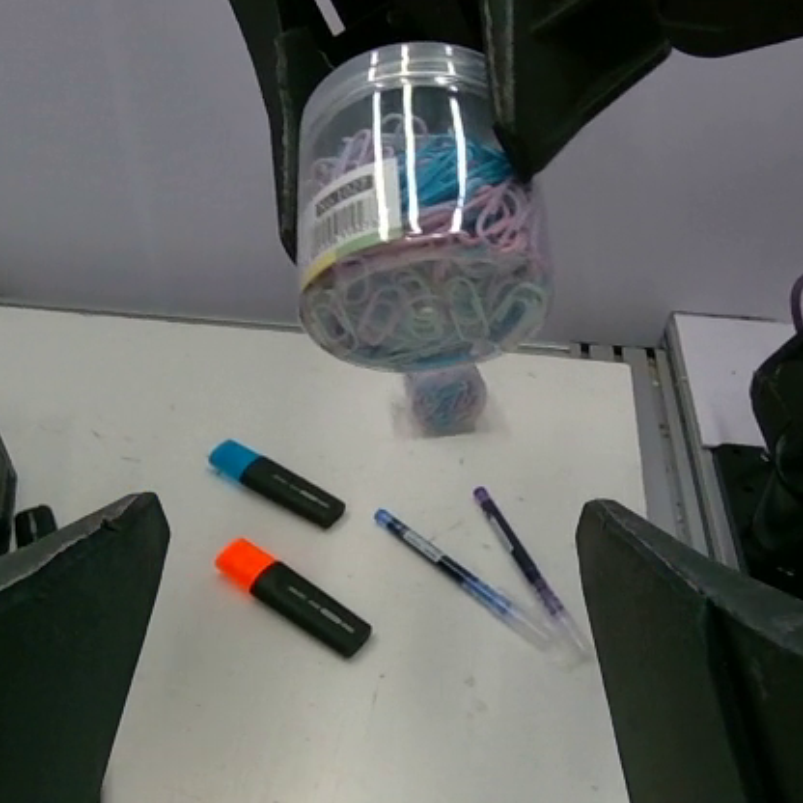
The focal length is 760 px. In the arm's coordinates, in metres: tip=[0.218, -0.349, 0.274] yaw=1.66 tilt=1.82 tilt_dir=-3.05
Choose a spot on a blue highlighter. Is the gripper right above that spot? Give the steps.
Blue highlighter: pixel (276, 483)
Where the gripper would land: below the image
Gap right in the image ≈ -0.079 m
Gap up in the image ≈ 0.279 m
Image right, in the arm's axes = (cos(yaw), sin(yaw)) = (cos(1.66), sin(1.66)) = (-0.089, 0.996)
Image up, in the arm's axes = (-sin(yaw), cos(yaw)) = (-0.996, -0.089)
Move = gap right * image right + gap up * image up = -0.079 * (-0.089, 0.996) + 0.279 * (-0.996, -0.089) = (-0.271, -0.104) m
Goal = tip + move = (0.218, -0.349) + (-0.271, -0.104) = (-0.053, -0.453) m
Length of the move = sqrt((-0.271)^2 + (-0.104)^2) = 0.290 m
Lined up (within 0.02 m)? 0.290 >= 0.02, so no
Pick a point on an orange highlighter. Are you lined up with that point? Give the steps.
Orange highlighter: pixel (290, 599)
Where the gripper would land: below the image
Gap right in the image ≈ -0.059 m
Gap up in the image ≈ 0.182 m
Image right, in the arm's axes = (cos(yaw), sin(yaw)) = (cos(1.66), sin(1.66)) = (-0.089, 0.996)
Image up, in the arm's axes = (-sin(yaw), cos(yaw)) = (-0.996, -0.089)
Move = gap right * image right + gap up * image up = -0.059 * (-0.089, 0.996) + 0.182 * (-0.996, -0.089) = (-0.176, -0.075) m
Goal = tip + move = (0.218, -0.349) + (-0.176, -0.075) = (0.042, -0.424) m
Length of the move = sqrt((-0.176)^2 + (-0.075)^2) = 0.191 m
Lined up (within 0.02 m)? 0.191 >= 0.02, so no
